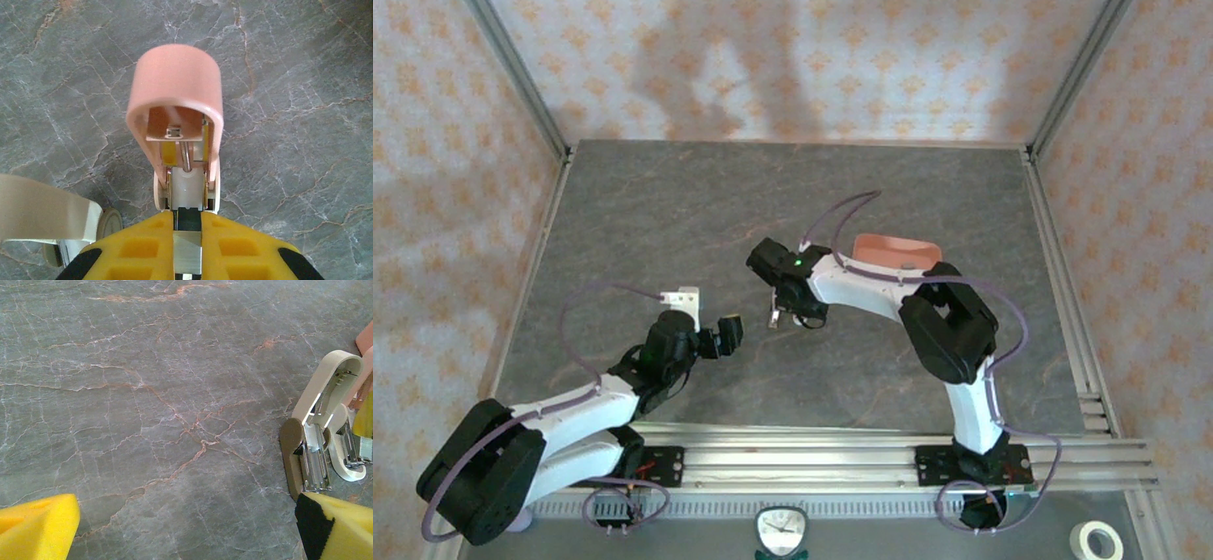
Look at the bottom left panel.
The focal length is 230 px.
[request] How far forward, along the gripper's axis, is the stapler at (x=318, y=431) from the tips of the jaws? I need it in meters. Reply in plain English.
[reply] 0.086 m ahead.
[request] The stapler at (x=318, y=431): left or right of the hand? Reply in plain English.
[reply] Hmm, right.
